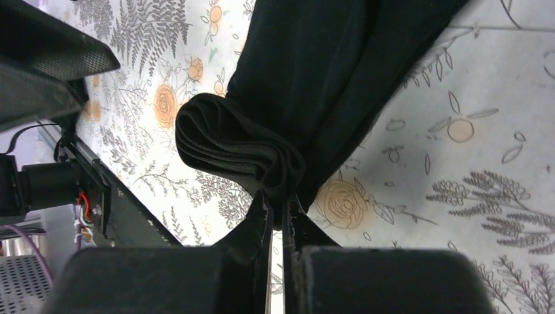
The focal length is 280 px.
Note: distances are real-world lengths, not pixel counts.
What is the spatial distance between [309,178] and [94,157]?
0.374 metres

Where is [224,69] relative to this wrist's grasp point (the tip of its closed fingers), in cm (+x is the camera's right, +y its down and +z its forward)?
(-3.8, -8.2, 4.9)

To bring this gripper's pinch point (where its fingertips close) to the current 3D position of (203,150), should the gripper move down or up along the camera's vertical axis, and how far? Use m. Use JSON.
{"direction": "up", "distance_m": 0.023}

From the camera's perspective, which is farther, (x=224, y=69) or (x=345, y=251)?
(x=224, y=69)

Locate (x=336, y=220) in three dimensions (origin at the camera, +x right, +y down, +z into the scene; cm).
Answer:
(3.1, 3.3, 15.3)

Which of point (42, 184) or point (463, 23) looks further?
point (42, 184)

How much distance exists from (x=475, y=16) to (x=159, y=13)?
0.241 m

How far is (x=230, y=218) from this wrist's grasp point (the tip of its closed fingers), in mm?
76

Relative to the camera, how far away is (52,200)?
0.379 m

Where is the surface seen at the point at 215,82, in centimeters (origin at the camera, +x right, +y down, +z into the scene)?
(-4.7, -5.7, 20.7)

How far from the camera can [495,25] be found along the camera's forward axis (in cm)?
10.2

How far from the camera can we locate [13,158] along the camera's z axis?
0.360m

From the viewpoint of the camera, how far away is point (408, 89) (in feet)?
0.405

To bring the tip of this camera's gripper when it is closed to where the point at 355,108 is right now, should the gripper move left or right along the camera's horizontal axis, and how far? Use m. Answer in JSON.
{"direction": "right", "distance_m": 0.036}

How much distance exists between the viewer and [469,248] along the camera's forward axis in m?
0.114

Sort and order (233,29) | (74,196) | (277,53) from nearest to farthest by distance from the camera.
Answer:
(277,53) < (233,29) < (74,196)

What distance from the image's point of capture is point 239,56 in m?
0.188

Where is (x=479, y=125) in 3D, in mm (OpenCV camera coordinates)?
(77, -13, 108)

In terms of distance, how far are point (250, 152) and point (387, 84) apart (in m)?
0.069

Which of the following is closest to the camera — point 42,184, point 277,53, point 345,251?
point 345,251

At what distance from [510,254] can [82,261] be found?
5.29 inches

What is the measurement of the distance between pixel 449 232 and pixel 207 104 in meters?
0.124

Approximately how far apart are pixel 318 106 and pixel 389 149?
40mm

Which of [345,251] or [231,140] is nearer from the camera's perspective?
[345,251]

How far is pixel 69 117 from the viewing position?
16.09 inches

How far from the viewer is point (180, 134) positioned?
139mm

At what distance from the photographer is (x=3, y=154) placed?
0.349 meters
